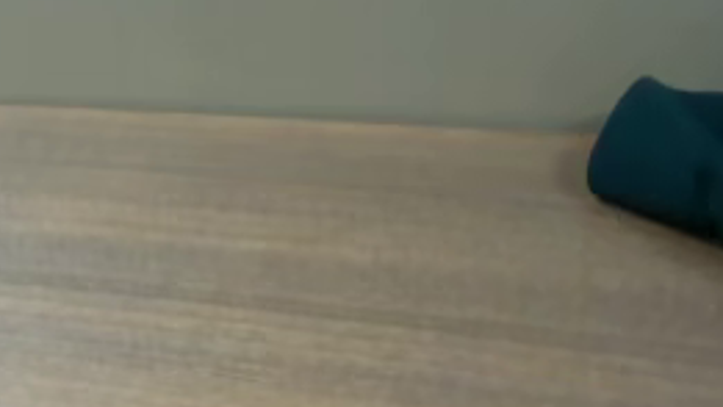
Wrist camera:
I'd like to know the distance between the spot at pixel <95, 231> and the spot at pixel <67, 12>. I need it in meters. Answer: About 0.202 m, straight-line.
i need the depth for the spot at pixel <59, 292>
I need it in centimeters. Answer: 44.9 cm or so.
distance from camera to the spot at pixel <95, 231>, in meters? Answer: About 0.502 m from the camera.
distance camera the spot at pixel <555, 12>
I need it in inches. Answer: 23.0 in from the camera.
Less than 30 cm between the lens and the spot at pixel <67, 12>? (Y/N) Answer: N
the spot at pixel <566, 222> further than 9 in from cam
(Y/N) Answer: Y
